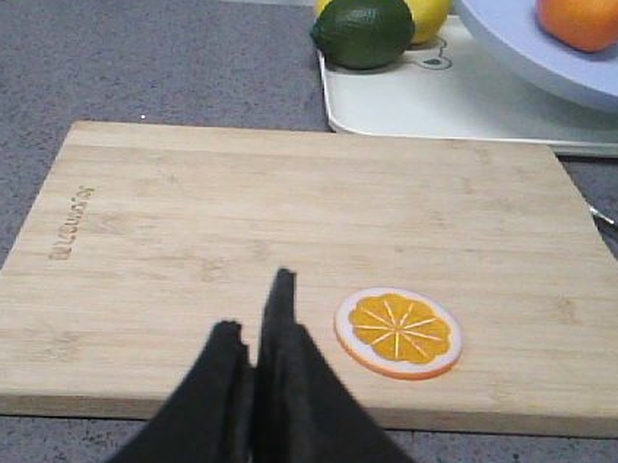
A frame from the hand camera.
Question: between pixel <523, 460> and pixel <28, 48> which is further from camera
Answer: pixel <28, 48>

Question: between pixel <6, 212> and pixel <202, 292> which is further from camera
Answer: pixel <6, 212>

Question: between pixel <336, 105> and pixel <67, 170> which is further from camera
Answer: pixel <336, 105>

Question: Pixel <336, 105> from pixel <85, 116>, distance, in cm? Leave out the unit.
Answer: 19.2

Question: How much distance separates the camera from pixel <85, 116>, in cm? Leave out the unit.
Answer: 52.2

